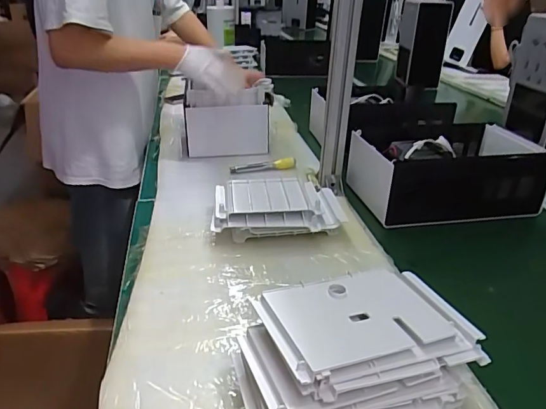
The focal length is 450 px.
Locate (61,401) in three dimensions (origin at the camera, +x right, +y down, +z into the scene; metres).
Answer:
(-0.525, 0.489, 1.115)

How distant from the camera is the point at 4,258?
126.8 centimetres

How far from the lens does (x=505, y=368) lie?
77.9 centimetres

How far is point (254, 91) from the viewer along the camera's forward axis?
1119mm

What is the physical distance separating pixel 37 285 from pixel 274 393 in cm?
112.5

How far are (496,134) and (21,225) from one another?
4.391ft

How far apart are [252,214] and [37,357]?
2.237 feet

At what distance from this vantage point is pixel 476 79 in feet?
7.102

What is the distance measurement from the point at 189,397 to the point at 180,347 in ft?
0.274

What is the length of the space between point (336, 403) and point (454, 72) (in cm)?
220.9

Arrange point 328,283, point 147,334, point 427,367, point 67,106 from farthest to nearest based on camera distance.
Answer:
point 67,106, point 147,334, point 328,283, point 427,367

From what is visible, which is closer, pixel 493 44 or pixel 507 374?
pixel 507 374

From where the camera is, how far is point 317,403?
1.351 ft

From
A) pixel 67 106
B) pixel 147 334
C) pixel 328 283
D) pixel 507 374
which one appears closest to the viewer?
pixel 328 283

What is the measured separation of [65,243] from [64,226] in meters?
0.067

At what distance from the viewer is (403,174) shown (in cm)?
83.5

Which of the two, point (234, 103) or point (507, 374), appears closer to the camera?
point (507, 374)

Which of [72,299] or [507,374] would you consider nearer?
[507,374]

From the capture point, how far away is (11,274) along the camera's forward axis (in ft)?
4.318

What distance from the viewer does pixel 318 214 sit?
78.7cm

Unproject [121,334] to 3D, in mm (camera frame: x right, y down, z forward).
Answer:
(-201, 173, 599)

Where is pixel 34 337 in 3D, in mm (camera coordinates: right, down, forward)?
(-548, 306, 1030)

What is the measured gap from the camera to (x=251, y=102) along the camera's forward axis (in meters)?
1.105
